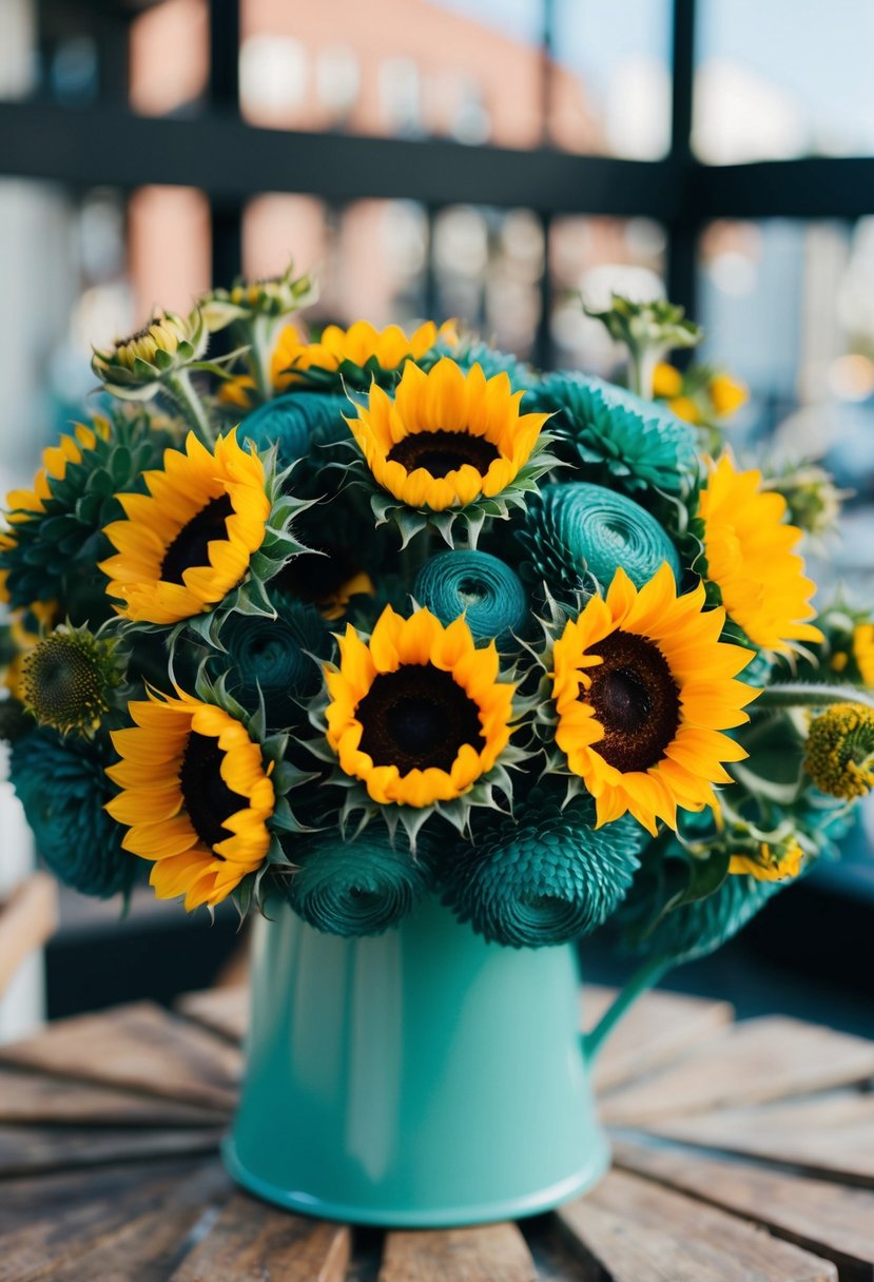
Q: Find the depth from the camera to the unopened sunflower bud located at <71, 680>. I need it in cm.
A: ~92.8 cm
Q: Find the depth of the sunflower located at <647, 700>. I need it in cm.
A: ~91.7 cm
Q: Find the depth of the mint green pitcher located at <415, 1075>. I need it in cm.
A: ~102.0 cm
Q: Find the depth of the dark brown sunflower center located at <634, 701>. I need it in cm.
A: ~91.3 cm
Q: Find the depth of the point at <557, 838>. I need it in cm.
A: ~91.1 cm
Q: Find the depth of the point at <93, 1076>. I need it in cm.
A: ~128.1 cm
